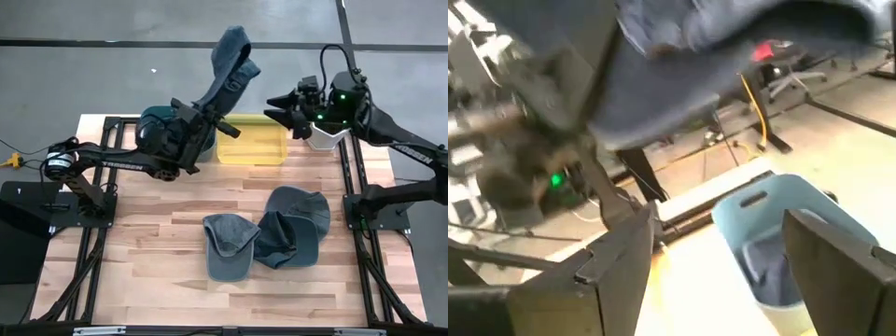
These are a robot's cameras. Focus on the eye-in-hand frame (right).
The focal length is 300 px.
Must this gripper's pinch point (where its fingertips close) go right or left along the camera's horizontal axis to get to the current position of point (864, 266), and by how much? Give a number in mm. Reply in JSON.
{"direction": "right", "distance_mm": 22}

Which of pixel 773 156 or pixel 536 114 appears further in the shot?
pixel 773 156

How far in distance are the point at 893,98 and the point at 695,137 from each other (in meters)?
2.08

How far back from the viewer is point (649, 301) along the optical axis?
62.4 cm

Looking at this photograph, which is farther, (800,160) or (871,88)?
(871,88)

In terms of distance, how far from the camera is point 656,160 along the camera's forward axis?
361.4 centimetres

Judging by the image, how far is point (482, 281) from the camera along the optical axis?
72.2cm

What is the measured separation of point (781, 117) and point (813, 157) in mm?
970

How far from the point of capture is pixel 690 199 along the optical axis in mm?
880

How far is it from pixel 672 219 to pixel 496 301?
30.71 inches

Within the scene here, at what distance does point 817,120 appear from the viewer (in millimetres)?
2912

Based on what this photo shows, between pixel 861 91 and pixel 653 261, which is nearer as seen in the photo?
pixel 653 261

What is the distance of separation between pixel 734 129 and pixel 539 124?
337.5 cm

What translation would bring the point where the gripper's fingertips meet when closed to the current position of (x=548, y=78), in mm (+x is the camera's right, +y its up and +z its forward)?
(-98, 76, 93)

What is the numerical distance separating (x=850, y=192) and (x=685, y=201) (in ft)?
4.98

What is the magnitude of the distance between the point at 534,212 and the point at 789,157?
2525 millimetres

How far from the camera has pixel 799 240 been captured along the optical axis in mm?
89

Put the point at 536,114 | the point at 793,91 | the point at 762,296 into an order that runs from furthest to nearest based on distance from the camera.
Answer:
the point at 793,91, the point at 762,296, the point at 536,114

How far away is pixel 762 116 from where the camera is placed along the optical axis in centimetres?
287.2

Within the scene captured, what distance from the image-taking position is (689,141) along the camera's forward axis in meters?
3.69

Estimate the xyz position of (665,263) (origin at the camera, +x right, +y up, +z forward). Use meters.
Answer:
(-0.015, -0.220, 0.702)

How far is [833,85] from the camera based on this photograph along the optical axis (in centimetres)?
341.9

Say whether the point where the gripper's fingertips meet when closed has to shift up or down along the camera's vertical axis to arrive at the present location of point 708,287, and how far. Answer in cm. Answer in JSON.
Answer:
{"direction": "down", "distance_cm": 21.6}

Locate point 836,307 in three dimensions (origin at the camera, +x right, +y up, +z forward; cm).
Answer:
(4.0, -3.4, 7.1)

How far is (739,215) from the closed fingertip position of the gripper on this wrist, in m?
0.53

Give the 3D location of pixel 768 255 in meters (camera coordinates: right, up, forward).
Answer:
(0.180, -0.164, 0.552)

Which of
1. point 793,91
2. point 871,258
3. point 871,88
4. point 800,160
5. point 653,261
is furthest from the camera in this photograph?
point 793,91
